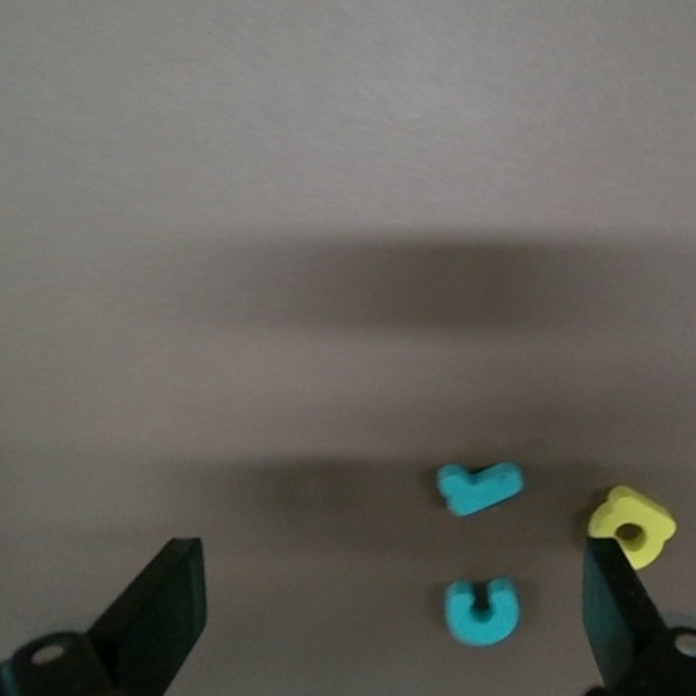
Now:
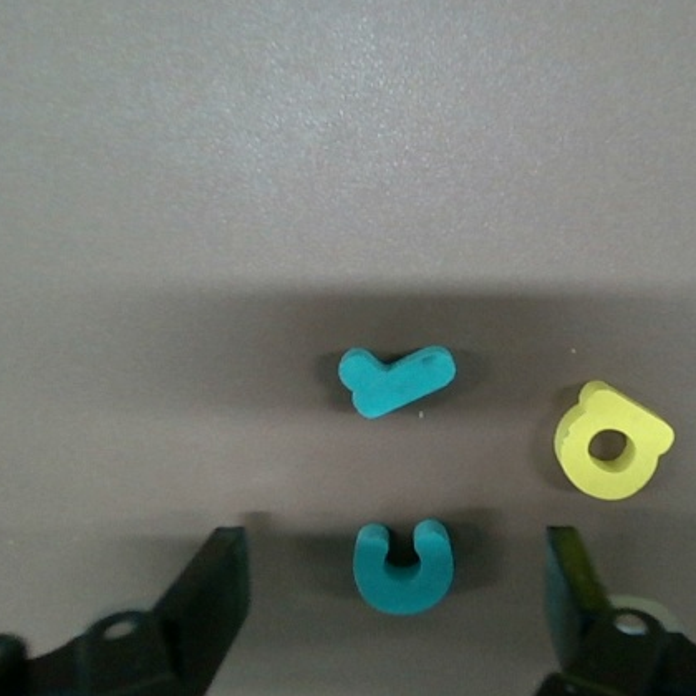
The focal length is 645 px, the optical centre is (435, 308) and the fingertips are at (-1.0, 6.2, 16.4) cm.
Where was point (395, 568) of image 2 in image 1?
[476, 612]
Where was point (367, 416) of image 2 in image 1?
[458, 514]
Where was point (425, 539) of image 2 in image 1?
[498, 591]
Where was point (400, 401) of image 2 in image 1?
[482, 505]
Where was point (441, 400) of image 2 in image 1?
[511, 502]
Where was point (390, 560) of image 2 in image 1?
[473, 607]
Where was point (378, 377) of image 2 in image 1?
[468, 488]
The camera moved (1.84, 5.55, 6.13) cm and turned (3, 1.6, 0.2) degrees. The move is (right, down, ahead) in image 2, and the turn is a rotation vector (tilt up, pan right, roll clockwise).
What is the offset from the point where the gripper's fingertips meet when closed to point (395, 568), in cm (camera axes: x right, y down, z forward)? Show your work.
Same point in image 1: (476, 612)
Lens distortion: small
With the camera's turn undone = (476, 612) rotated by (-3, -1.6, -0.2) degrees = (460, 654)
Shift in y = 654 - 568 = 86 px
Pixels from centre = 654 - 308 = 346 px
Depth = (focal length · move down - pixels from centre · move ahead) / shift = (645 · 5.55 - 346 · 6.13) / 86 = (3579.75 - 2120.98) / 86 = 1458.77 / 86 = 17.0 cm
Right of the camera = (x - centre x) · depth / focal length = (395 - 435) · 17.0 / 645 = -1.1 cm
Down from the camera = (y - centre y) · depth / focal length = (568 - 308) · 17.0 / 645 = 6.9 cm
Offset = (right, down, depth) - fingertips = (-1.1, 6.9, 17.0) - (-1.0, 6.2, 16.4) = (-0.1, 0.7, 0.6) cm
Would the fingertips close on that exact spot? maybe
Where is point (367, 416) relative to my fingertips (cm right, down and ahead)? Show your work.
Same point in image 1: (458, 514)
Lens distortion: small
With the camera's turn undone = (458, 514) rotated by (-3, -1.6, -0.2) degrees = (441, 552)
Shift in y = 552 - 416 = 136 px
Pixels from centre = 552 - 308 = 244 px
Depth = (focal length · move down - pixels from centre · move ahead) / shift = (645 · 5.55 - 244 · 6.13) / 136 = (3579.75 - 1495.72) / 136 = 2084.03 / 136 = 15.3 cm
Right of the camera = (x - centre x) · depth / focal length = (367 - 435) · 15.3 / 645 = -1.6 cm
Down from the camera = (y - centre y) · depth / focal length = (416 - 308) · 15.3 / 645 = 2.6 cm
Offset = (right, down, depth) - fingertips = (-1.6, 2.6, 15.3) - (-1.0, 6.2, 16.4) = (-0.6, -3.6, -1.1) cm
Would the fingertips close on that exact spot? no
